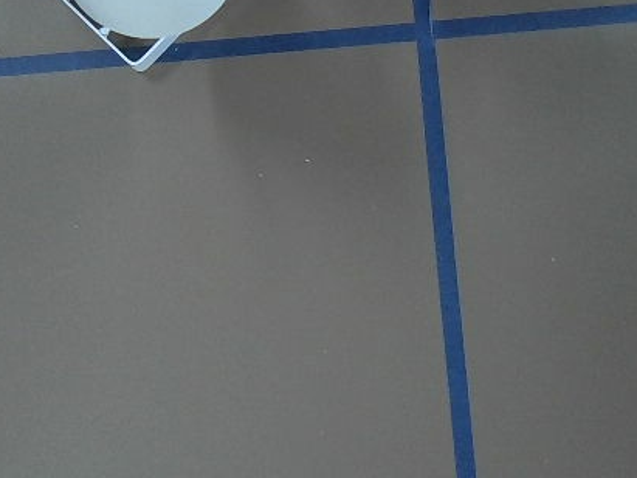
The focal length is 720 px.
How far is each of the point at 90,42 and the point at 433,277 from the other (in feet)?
0.72

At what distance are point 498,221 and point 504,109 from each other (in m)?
0.06

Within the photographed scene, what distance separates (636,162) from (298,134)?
6.90 inches

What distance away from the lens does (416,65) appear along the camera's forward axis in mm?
379

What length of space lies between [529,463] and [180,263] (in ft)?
0.67

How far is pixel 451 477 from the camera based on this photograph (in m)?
0.38

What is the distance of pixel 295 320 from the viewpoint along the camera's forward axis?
1.231ft

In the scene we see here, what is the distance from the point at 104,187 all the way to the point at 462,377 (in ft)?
0.69

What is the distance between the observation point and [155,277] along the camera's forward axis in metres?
0.37

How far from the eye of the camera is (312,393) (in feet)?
1.23

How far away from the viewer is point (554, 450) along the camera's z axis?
0.38 metres

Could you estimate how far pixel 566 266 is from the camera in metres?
0.38

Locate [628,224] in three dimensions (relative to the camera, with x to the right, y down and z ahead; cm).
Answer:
(15.9, -0.8, 38.0)

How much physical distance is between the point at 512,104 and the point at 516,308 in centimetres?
10.5

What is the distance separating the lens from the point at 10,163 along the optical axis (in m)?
0.37

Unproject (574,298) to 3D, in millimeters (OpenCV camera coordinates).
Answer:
(131, 30, 379)

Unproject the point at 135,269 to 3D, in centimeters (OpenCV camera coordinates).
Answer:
(-9.6, 1.6, 37.4)

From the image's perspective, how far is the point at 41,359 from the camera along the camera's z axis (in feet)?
1.22
